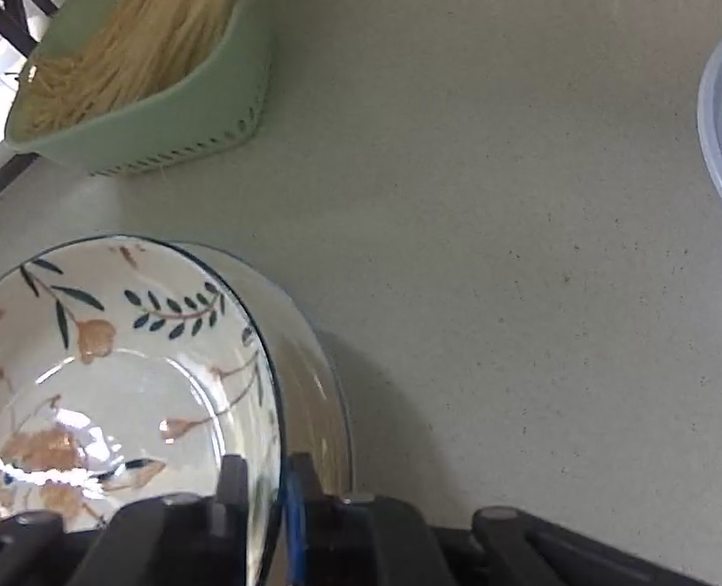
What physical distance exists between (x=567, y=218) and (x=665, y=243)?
0.121ft

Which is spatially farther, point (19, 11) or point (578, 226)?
point (19, 11)

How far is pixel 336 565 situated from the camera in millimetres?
91

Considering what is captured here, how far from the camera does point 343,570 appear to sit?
0.298ft

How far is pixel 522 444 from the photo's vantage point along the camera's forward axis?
0.637ft

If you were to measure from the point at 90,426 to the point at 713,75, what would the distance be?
0.23 m

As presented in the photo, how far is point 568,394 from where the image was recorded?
0.20 meters

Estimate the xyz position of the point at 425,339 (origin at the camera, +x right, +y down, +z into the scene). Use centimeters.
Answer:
(2.2, 1.6, 22.3)

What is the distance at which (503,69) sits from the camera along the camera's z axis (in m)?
0.27

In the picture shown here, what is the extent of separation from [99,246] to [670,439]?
185 mm

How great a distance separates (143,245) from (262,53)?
0.14 metres

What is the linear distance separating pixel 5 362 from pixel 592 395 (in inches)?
7.86

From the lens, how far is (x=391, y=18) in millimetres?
307

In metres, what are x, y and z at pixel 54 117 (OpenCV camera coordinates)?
(-0.150, -0.089, 0.290)

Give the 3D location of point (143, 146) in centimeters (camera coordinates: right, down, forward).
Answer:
(-9.7, -6.7, 28.0)

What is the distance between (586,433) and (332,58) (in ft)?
0.70

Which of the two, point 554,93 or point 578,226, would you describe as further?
point 554,93

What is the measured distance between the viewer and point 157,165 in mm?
304

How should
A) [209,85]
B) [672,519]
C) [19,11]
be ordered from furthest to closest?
1. [19,11]
2. [209,85]
3. [672,519]

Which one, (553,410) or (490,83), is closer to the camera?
(553,410)

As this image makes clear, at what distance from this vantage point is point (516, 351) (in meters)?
0.21

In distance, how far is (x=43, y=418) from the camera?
0.664 ft

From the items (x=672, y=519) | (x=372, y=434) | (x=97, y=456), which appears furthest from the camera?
(x=372, y=434)
